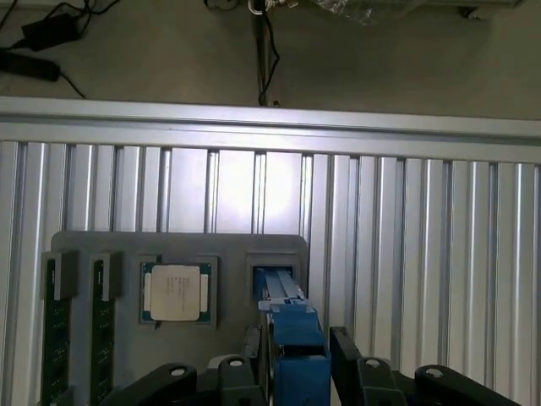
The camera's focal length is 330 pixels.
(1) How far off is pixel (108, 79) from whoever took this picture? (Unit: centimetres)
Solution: 111.0 cm
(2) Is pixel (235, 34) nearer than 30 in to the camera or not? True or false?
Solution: false
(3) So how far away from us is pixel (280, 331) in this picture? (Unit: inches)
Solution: 4.4 in
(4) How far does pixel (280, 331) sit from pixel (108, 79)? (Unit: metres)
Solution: 1.231 m
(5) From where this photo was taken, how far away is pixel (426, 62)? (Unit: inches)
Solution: 45.1 in
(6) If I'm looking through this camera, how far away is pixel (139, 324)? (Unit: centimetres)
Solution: 25.7 cm
